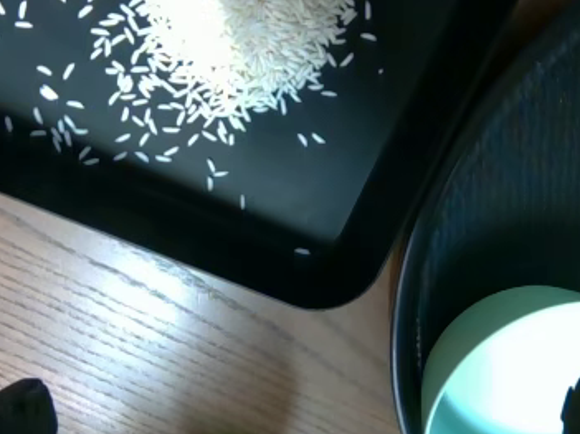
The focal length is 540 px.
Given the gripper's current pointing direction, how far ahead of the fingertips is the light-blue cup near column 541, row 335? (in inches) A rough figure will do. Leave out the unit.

5

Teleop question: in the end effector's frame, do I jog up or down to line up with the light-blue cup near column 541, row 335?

down

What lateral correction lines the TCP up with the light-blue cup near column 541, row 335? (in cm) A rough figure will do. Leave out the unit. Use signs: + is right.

+11

